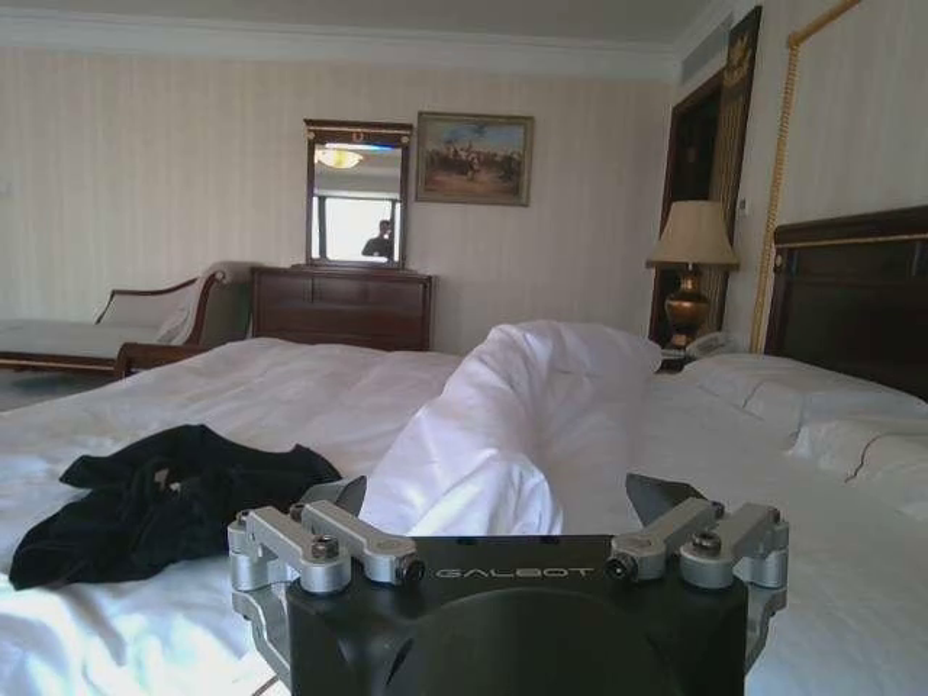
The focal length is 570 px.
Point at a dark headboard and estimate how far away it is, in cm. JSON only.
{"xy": [848, 311], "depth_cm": 185.8}
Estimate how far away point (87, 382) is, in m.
3.731
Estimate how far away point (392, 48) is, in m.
3.798
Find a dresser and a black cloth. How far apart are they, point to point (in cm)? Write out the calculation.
Dresser: at (374, 308), depth ≈ 360.2 cm
Black cloth: at (108, 532), depth ≈ 63.5 cm
Difference in the image plane ≈ 52.5 cm
Depth difference = 360.2 - 63.5 = 296.7 cm
Total distance = √(difference in the image plane² + depth difference²) = √(52.5² + 296.7²) = 301.3 cm
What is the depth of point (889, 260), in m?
1.688
